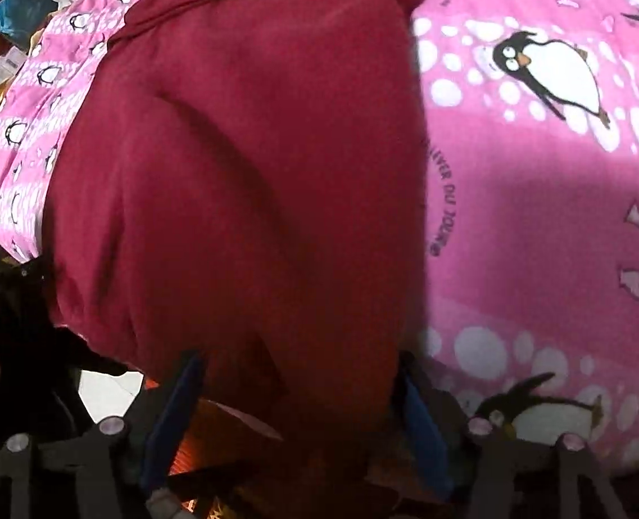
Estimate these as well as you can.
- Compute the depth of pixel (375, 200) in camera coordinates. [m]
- The camera is 0.122 meters from pixel (375, 200).
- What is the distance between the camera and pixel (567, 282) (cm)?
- Its depth is about 9.3 centimeters.
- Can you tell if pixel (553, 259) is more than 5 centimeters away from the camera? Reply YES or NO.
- YES
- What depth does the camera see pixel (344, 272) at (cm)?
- Estimated at 12.2 centimeters.
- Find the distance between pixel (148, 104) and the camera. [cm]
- Close to 18.9 centimeters.
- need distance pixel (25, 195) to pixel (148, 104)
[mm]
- My estimate is 293 millimeters.
